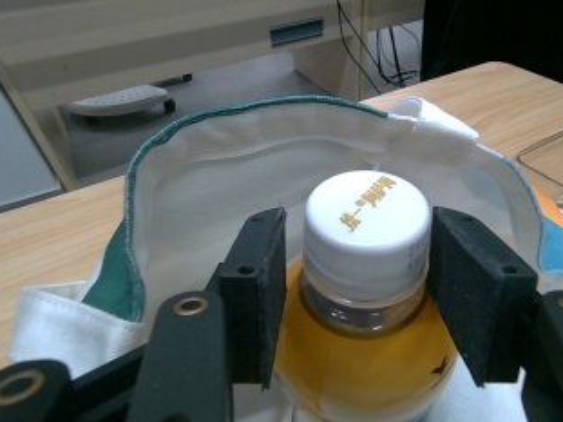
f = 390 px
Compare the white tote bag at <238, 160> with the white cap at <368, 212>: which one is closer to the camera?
The white cap is closer.
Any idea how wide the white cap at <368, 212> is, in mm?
Something like 25 mm.
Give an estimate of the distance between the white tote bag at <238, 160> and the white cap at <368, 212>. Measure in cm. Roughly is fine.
Around 9 cm, point to point.
